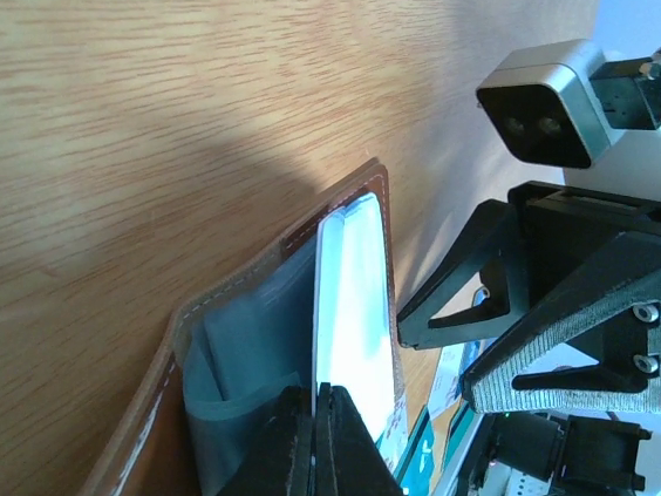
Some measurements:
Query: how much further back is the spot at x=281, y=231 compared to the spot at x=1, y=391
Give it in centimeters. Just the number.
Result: 5.1
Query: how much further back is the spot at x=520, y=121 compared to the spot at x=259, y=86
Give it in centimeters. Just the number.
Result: 8.2
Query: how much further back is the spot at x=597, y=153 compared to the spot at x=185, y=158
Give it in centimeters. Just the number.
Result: 8.2
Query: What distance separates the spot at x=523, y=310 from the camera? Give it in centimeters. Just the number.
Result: 22.1
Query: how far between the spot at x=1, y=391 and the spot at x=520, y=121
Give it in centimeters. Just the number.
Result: 18.2
